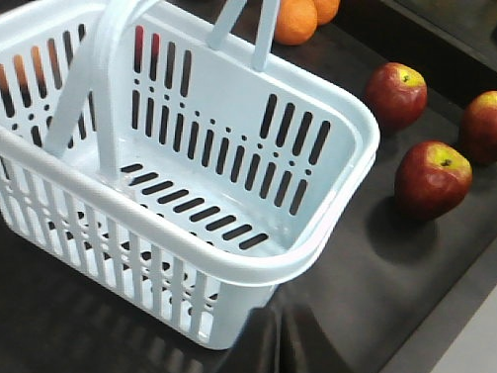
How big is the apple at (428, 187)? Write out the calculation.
Actual span ≈ 8.1 cm
Endpoints: (413, 219), (450, 145)
Span in the image = √((450 − 413)² + (219 − 145)²) = 83 px
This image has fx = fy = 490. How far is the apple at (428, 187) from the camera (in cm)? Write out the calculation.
Depth = focal length × actual span / span in the image = 490 × 8.1 / 83 = 47.8 cm
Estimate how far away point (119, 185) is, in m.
0.261
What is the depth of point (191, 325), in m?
0.347
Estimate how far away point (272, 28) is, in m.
0.354
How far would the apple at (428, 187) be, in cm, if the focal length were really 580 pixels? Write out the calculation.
Depth = focal length × actual span / span in the image = 580 × 8.1 / 83 = 56.6 cm
